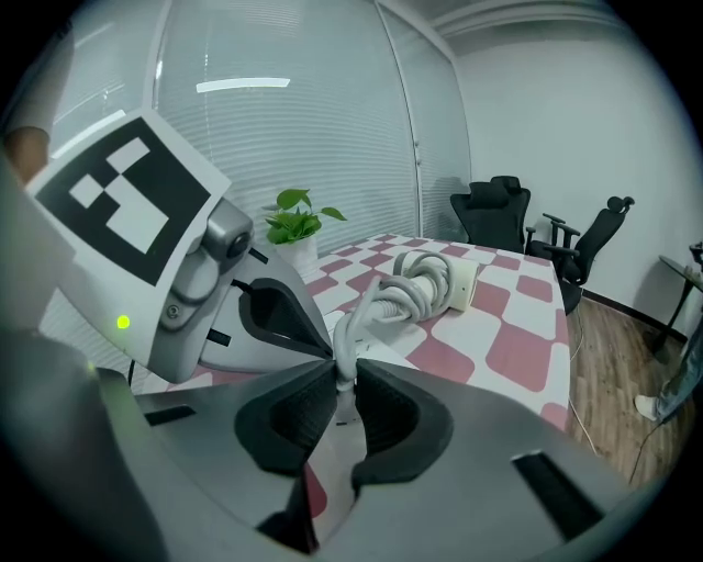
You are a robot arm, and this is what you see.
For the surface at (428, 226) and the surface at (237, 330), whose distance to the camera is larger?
The surface at (428, 226).
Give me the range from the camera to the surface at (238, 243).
74mm.
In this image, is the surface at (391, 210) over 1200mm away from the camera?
No.
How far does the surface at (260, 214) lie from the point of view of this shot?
449mm.
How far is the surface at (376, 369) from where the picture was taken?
86mm.
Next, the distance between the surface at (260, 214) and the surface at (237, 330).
480mm.
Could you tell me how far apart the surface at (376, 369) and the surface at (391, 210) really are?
797mm.
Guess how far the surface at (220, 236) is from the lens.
63mm.
